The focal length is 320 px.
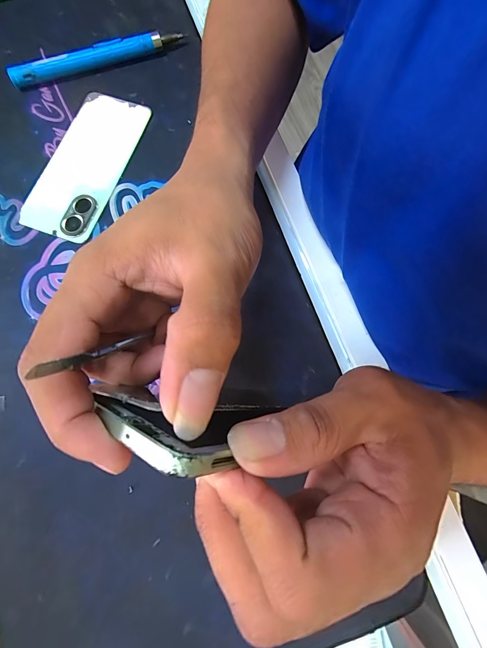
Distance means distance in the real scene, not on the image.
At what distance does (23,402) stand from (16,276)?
0.111 m

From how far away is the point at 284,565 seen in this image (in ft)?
0.335

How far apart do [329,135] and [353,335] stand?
159 millimetres

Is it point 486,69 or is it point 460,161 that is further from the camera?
point 460,161

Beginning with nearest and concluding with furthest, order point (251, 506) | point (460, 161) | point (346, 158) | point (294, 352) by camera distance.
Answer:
point (251, 506) < point (460, 161) < point (346, 158) < point (294, 352)

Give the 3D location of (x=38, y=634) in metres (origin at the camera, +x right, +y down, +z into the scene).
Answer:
(-0.141, 0.211, 0.241)

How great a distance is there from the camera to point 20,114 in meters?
0.319

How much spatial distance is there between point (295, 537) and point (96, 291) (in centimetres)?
10.8

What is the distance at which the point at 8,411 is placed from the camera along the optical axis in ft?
0.876

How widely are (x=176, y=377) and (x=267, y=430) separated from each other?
0.139ft

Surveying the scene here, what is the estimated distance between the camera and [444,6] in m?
0.133

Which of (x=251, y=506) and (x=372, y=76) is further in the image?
(x=372, y=76)

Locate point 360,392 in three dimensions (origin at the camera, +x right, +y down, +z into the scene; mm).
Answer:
(47, 27, 134)

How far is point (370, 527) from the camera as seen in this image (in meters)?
0.112

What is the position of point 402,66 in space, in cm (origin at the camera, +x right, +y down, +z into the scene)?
(8.1, -13.2, 15.4)

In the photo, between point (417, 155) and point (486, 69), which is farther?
point (417, 155)

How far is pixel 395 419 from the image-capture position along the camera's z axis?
0.135 metres

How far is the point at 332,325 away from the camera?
0.941ft

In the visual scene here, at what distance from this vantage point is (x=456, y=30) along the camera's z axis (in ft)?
0.436

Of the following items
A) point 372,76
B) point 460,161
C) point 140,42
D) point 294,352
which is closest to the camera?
point 460,161

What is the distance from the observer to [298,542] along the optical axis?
0.345 ft

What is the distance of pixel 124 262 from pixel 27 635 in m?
0.281

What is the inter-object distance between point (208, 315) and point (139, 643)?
267mm
